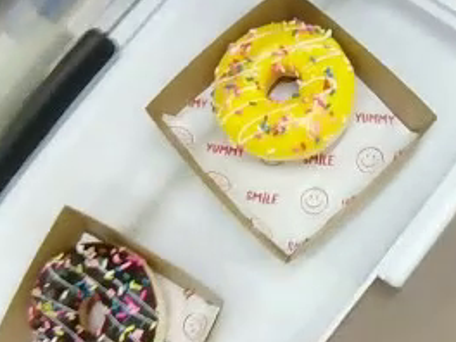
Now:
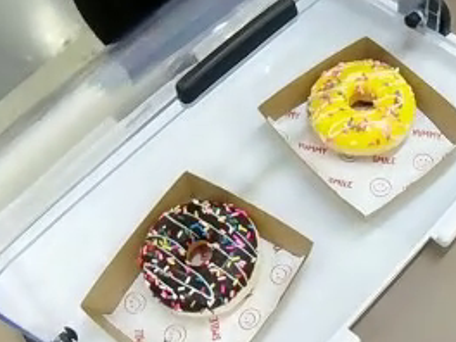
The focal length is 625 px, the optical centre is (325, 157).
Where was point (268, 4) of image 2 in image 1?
[81, 35]
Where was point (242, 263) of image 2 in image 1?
[139, 333]
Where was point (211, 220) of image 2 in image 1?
[97, 276]
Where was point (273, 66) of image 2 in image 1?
[173, 31]
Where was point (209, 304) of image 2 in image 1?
out of view
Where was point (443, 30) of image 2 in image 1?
out of view
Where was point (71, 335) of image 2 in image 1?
out of view
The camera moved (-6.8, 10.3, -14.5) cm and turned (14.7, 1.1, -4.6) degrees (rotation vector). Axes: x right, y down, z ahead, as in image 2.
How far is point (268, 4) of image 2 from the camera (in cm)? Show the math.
Match in image 1: (81, 35)
Lens distortion: too large to triangulate
Estimated depth ≈ 39.2 cm
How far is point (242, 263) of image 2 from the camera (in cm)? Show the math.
Match in image 1: (139, 333)
Lens distortion: too large to triangulate
Estimated depth ≈ 45.7 cm
